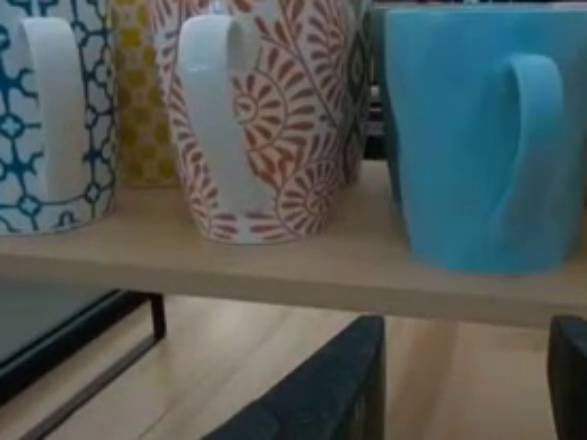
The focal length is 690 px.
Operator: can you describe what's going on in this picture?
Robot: a gripper's dark fingers are just below a light wooden shelf that has patterned and plain mugs standing on it.
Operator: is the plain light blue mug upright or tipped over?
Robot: upright
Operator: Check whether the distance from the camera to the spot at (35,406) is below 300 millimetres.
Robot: no
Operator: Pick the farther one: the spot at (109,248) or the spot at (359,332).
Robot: spot at (109,248)
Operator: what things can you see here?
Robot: several mugs, a wooden shelf, a black metal frame and the dark fingers of a gripper.
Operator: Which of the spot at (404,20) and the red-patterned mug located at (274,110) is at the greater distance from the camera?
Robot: red-patterned mug located at (274,110)
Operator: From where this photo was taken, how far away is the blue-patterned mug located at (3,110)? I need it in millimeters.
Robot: 317
